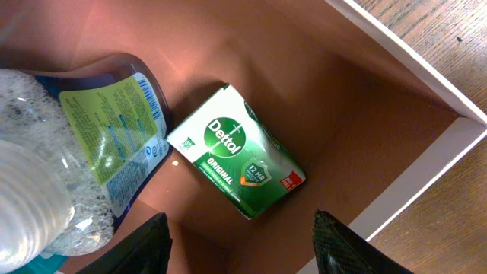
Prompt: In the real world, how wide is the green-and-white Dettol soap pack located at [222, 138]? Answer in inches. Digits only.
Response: 2.1

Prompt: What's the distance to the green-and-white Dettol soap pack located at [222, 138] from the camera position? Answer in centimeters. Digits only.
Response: 16.3

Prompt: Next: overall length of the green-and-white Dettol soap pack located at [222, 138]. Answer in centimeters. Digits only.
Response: 8.6

